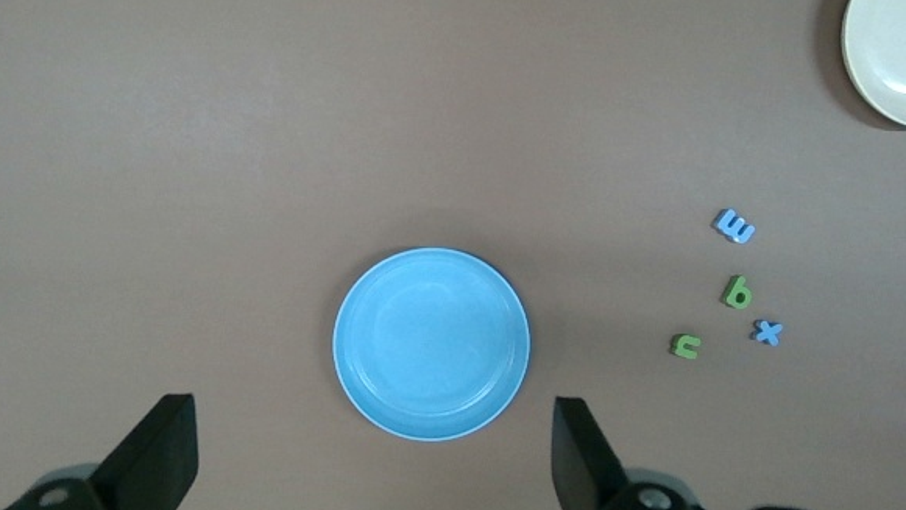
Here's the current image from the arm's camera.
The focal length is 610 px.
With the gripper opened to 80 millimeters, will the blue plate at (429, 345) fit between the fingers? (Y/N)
N
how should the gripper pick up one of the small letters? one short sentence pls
Close the jaws gently on its opposite edges, staying low to the table since it's small and thin.
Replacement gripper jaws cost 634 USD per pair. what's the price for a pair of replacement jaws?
634 USD
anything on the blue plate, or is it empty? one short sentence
The blue plate is empty.
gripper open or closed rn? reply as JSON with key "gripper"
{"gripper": "open"}
